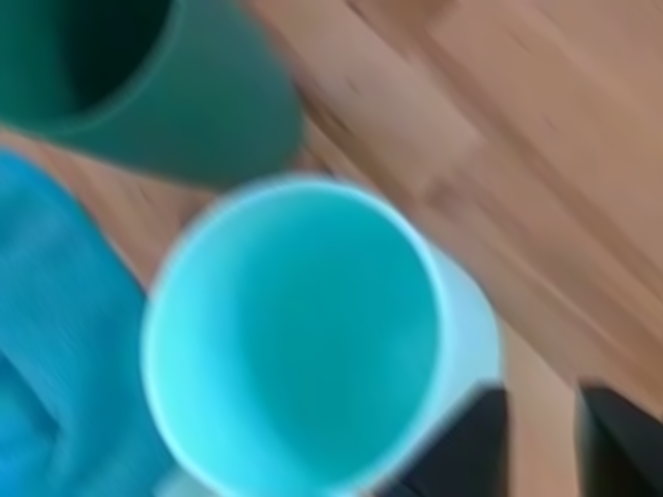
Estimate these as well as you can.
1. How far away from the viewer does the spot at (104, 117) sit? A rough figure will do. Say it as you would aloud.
Twenty-two centimetres.
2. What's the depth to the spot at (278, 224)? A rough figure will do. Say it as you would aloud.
Twenty-two centimetres.
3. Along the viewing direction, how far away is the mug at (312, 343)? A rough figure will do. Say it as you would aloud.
Twenty-seven centimetres.
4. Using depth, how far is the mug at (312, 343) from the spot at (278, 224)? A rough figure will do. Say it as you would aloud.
Seven centimetres.
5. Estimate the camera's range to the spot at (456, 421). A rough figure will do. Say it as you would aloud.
Nine centimetres.
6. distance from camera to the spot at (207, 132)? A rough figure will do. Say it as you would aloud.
Twenty-five centimetres.
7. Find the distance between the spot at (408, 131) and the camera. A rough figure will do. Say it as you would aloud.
Twenty-nine centimetres.
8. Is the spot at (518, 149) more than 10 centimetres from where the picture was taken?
Yes.
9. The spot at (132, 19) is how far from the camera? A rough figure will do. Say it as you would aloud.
Twenty-nine centimetres.
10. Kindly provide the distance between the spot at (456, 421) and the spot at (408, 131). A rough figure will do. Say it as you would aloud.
Twenty-two centimetres.
